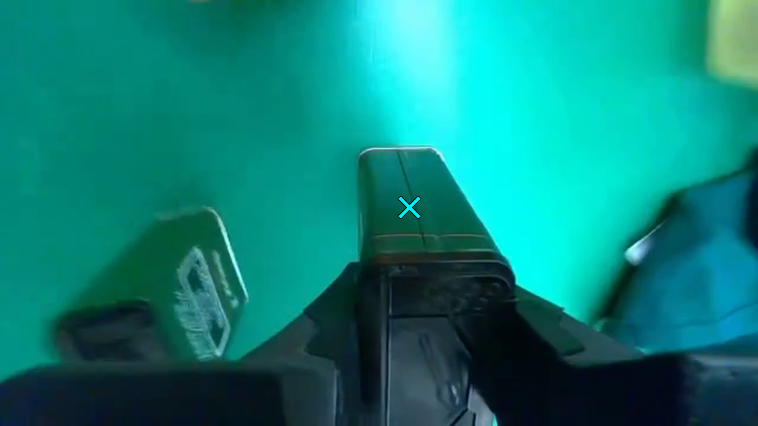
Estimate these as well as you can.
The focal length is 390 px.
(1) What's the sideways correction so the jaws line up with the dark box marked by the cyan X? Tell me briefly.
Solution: Close to 0.003 metres to the left.
